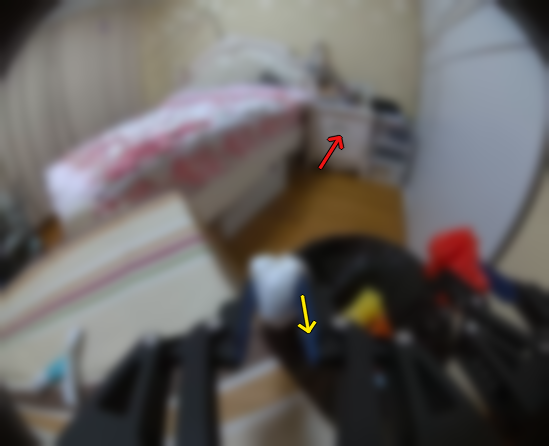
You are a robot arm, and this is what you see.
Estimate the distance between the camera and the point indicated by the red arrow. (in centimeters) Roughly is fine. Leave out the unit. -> 149
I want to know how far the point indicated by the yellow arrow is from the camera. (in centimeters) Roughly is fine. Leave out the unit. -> 8
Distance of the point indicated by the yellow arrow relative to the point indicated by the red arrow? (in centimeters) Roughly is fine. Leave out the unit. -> 168
